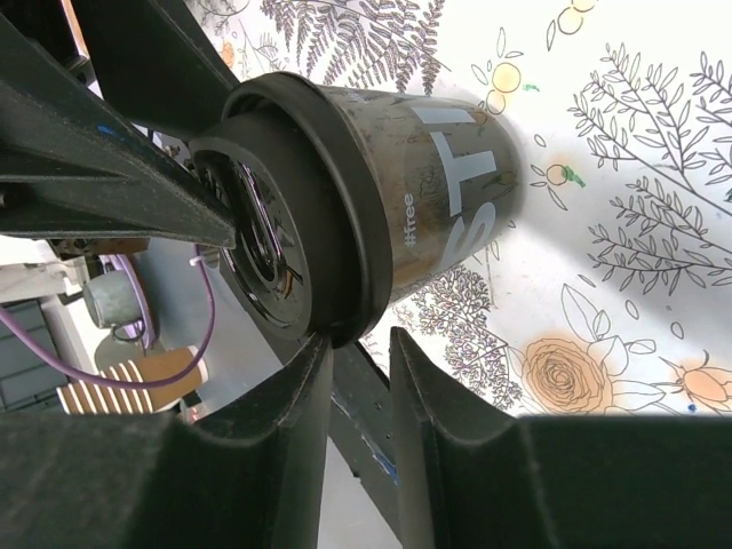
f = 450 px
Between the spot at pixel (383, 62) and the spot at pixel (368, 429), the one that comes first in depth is the spot at pixel (383, 62).
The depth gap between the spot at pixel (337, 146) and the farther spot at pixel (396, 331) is 1.1 inches.
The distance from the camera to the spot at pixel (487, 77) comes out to 7.1 inches.
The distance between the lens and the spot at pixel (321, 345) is 4.8 inches.
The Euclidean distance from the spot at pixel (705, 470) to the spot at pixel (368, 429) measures 13.1 inches.
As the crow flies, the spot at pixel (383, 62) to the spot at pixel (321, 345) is 6.3 inches.
